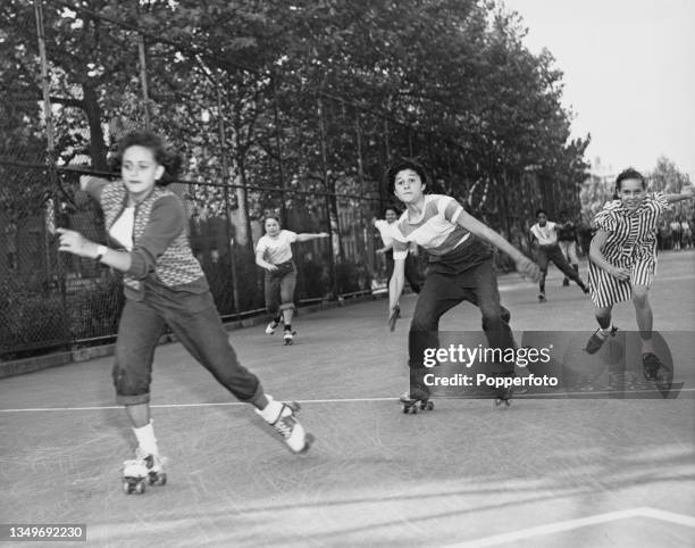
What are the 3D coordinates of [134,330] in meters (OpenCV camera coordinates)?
(-1.02, 0.27, 4.64)

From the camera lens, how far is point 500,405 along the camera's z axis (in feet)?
20.4

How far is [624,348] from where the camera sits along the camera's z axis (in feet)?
27.2

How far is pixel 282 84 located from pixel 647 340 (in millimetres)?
14090

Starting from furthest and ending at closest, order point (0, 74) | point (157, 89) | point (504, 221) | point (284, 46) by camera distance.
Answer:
point (504, 221)
point (284, 46)
point (157, 89)
point (0, 74)

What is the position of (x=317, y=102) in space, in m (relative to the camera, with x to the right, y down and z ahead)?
(-0.68, -3.84, 21.70)

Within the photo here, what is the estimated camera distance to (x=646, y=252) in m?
6.96

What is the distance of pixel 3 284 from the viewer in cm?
1180

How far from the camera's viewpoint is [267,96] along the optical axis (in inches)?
752

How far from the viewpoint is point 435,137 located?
30.3 metres

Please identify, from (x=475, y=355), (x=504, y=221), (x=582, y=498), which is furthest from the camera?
(x=504, y=221)

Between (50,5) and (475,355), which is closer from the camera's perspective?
(475,355)

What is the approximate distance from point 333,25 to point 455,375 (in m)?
16.8

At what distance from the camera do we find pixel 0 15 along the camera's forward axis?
13.2 metres

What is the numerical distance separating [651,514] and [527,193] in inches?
1660

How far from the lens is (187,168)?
1593 centimetres

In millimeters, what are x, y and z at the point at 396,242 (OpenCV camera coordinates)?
(315, -199, 6172)

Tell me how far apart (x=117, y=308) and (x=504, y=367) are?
29.2 feet

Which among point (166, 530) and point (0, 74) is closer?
point (166, 530)

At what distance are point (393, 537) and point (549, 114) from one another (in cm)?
3212

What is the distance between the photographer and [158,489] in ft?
15.1

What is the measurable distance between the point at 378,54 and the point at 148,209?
71.9ft

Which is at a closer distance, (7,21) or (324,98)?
(7,21)
